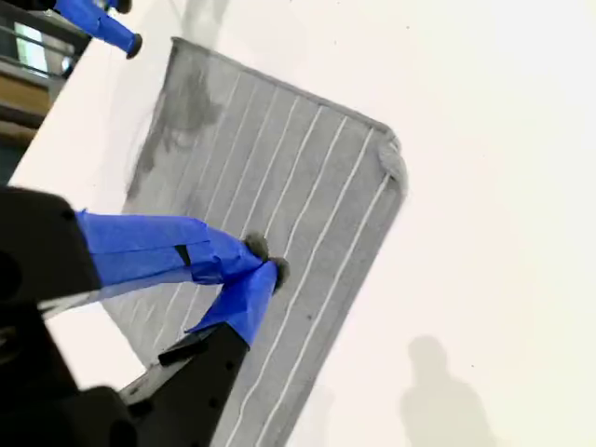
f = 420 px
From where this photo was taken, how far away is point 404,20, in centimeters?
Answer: 24.6
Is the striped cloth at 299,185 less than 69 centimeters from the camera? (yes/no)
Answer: yes
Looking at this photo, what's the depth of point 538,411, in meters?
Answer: 0.204
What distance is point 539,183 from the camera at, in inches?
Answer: 8.1
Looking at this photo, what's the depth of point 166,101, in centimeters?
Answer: 40.0
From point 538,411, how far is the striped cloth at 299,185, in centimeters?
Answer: 18.9
